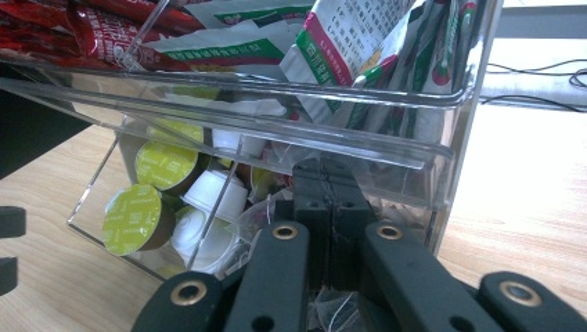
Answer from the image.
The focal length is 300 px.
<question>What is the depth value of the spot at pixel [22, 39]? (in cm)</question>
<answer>The distance from the camera to the spot at pixel [22, 39] is 15 centimetres.</answer>
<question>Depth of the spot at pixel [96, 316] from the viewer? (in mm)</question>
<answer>The distance between the lens and the spot at pixel [96, 316] is 261 millimetres.</answer>
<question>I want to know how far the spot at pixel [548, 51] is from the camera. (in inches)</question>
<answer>The camera is separated from the spot at pixel [548, 51] by 62 inches.</answer>
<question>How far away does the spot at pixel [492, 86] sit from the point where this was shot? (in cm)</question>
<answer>Measured from the camera, the spot at pixel [492, 86] is 163 centimetres away.</answer>
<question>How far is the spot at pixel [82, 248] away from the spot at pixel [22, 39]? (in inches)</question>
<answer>In the real scene, the spot at pixel [82, 248] and the spot at pixel [22, 39] are separated by 10 inches, point to point.</answer>
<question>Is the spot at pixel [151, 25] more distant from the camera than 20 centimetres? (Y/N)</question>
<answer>N</answer>
